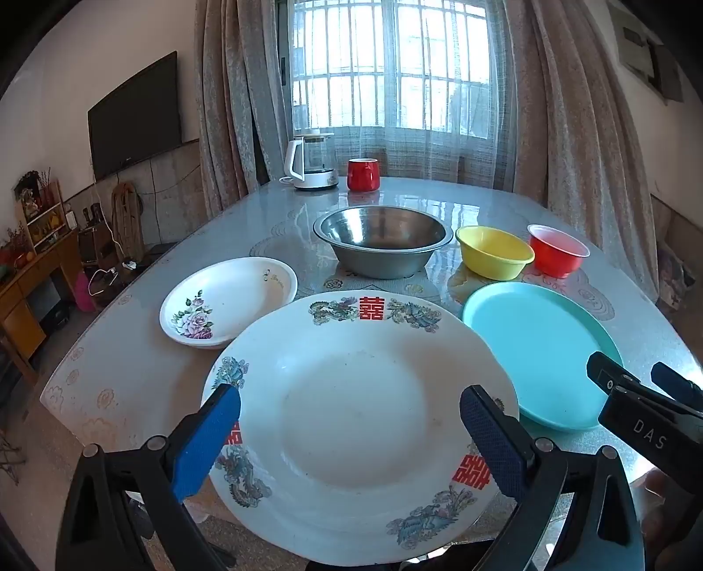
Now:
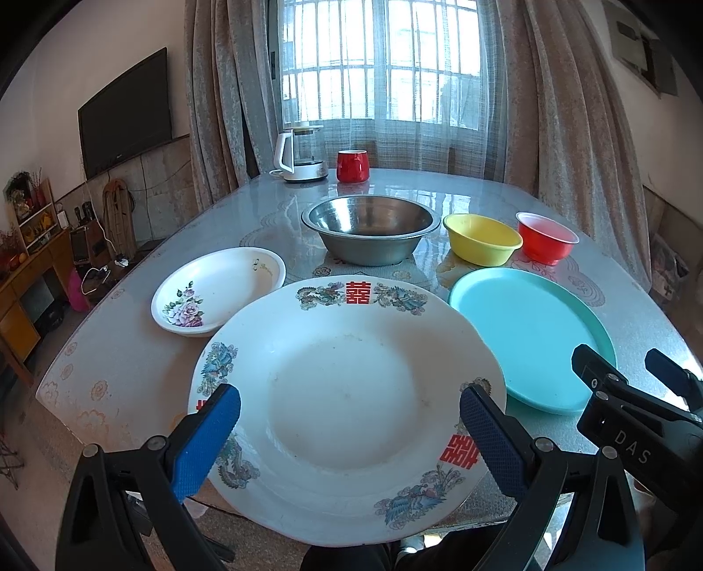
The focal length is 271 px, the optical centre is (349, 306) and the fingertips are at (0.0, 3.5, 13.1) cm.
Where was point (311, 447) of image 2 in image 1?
[323, 465]
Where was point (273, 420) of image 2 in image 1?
[285, 438]
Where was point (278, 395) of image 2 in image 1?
[290, 413]
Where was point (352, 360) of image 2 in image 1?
[364, 378]
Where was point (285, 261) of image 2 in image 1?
[296, 273]
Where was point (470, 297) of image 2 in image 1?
[483, 312]
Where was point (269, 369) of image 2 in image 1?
[281, 386]
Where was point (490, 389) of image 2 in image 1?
[503, 409]
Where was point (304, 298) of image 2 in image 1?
[316, 313]
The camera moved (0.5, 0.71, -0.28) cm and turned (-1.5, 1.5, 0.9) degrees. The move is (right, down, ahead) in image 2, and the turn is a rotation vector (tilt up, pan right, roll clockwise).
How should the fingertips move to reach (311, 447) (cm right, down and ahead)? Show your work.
Same point in image 1: (323, 465)
Lens distortion: too large to triangulate
Depth by eye ≈ 14.8 cm
Right of the camera ≈ -2.4 cm
Down from the camera ≈ 8.6 cm
From the fingertips = (right, down, depth) − fingertips = (-2.4, 8.6, 14.8) − (0.0, 3.5, 13.1) = (-2.4, 5.1, 1.7) cm
Between the fingers? no
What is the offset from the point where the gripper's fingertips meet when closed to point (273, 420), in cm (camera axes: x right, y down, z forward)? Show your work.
Same point in image 1: (285, 438)
Lens distortion: too large to triangulate
Depth by eye ≈ 16.1 cm
Right of the camera ≈ -5.0 cm
Down from the camera ≈ 7.5 cm
From the fingertips = (right, down, depth) − fingertips = (-5.0, 7.5, 16.1) − (0.0, 3.5, 13.1) = (-5.0, 4.0, 3.0) cm
Between the fingers? no
